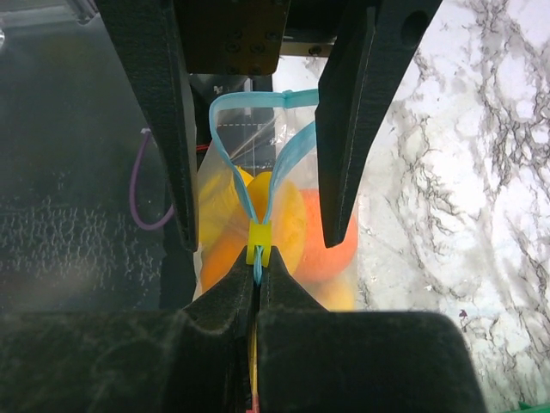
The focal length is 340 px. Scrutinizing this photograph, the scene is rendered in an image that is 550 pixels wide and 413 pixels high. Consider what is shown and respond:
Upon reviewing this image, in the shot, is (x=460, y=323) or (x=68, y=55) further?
(x=68, y=55)

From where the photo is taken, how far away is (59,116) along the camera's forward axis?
536 mm

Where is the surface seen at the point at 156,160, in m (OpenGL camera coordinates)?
(-0.176, 0.071, -0.491)

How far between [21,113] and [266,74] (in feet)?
1.91

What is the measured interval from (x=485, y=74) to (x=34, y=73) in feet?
2.39

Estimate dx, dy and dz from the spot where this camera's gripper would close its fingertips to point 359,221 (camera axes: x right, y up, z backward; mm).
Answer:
(112, 3, -286)

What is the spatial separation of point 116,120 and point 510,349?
60.8 cm

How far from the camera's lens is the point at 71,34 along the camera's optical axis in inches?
23.39

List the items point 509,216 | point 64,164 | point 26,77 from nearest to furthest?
point 509,216, point 64,164, point 26,77

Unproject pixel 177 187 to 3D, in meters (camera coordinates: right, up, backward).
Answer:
(-0.033, 0.007, -0.112)

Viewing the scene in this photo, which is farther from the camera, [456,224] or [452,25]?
[452,25]

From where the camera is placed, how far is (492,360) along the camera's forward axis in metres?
0.37

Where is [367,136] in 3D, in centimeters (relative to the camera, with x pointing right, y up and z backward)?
(3.0, 2.4, -11.2)

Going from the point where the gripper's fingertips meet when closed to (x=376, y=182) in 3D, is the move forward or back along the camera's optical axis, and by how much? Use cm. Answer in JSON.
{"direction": "forward", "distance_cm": 30.1}

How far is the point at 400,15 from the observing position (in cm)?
9.3

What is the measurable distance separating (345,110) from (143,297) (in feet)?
1.31

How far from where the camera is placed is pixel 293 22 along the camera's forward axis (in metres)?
0.14

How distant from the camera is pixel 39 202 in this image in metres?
0.49

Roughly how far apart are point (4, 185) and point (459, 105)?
26.94 inches

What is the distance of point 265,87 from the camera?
522 millimetres

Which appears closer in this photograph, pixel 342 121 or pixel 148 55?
pixel 148 55

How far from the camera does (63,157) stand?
510mm

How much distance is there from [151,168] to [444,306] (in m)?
0.43

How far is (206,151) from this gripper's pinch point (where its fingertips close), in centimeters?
30.6

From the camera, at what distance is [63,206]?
483mm

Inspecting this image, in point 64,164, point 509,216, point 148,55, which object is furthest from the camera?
point 64,164

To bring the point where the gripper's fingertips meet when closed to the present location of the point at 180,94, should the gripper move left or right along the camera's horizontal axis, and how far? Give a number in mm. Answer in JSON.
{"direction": "left", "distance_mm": 23}
